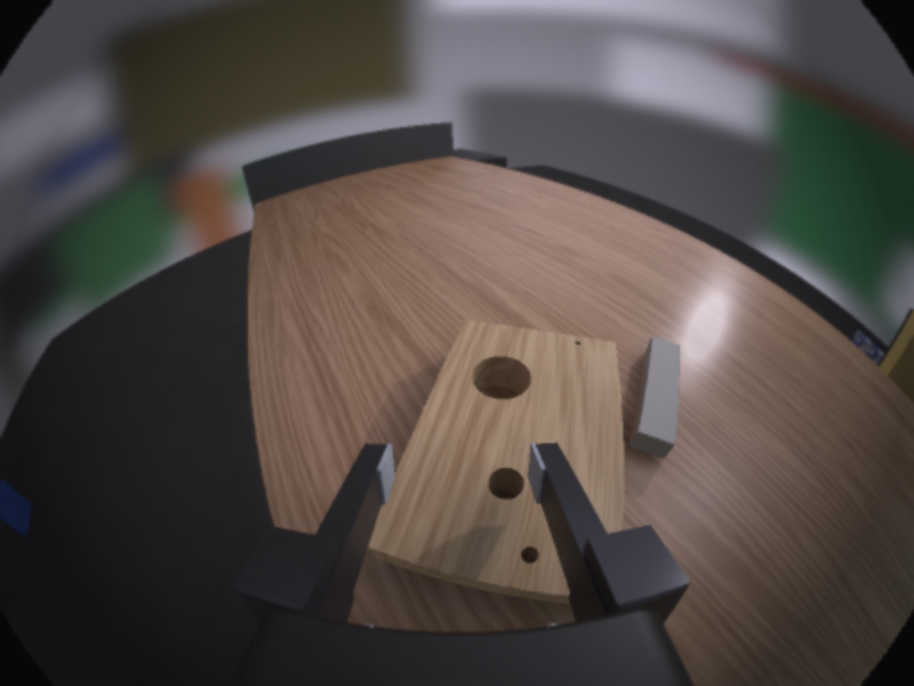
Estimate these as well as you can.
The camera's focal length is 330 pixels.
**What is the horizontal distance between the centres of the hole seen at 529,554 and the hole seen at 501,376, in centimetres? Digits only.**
12

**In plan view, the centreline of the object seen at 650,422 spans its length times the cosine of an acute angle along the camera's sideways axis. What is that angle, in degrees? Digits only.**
60

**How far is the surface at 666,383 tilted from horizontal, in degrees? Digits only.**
0

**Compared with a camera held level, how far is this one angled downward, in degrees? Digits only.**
41

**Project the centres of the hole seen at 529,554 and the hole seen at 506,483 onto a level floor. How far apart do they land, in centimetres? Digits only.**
4

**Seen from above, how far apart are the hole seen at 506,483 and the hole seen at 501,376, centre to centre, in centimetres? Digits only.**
8

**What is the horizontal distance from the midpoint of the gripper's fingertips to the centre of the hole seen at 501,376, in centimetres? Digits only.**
8

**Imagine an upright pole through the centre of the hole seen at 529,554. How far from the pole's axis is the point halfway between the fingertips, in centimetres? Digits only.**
5

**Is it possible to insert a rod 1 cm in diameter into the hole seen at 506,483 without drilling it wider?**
yes

